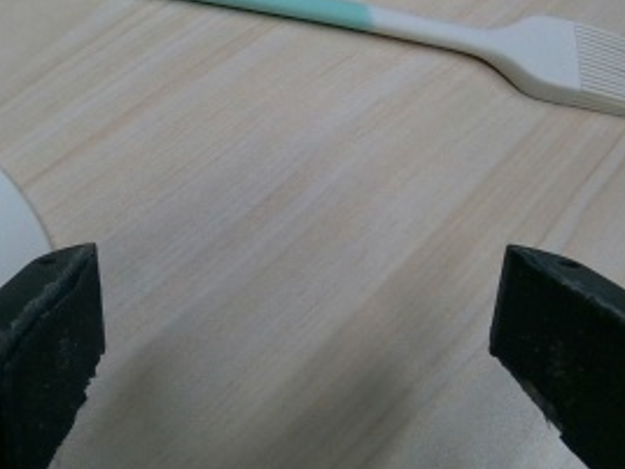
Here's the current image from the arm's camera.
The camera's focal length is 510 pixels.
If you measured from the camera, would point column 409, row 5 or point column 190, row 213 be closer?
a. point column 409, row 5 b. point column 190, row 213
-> b.
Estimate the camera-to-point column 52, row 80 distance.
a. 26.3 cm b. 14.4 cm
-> b.
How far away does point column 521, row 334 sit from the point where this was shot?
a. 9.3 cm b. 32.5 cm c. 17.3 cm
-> a.
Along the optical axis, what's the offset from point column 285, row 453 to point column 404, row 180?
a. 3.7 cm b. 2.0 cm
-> a.
